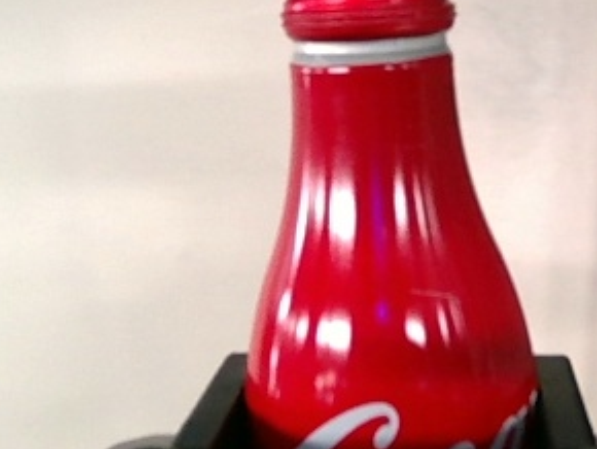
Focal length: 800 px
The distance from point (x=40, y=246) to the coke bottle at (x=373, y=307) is 21.3cm.
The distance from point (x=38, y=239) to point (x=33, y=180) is 2.2cm.
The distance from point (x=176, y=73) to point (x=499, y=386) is 18.2cm.
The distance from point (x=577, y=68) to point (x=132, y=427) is 20.3cm.
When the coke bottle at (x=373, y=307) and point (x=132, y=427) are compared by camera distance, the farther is point (x=132, y=427).
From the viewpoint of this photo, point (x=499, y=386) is 11.9cm away.
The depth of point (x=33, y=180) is 29.7cm.
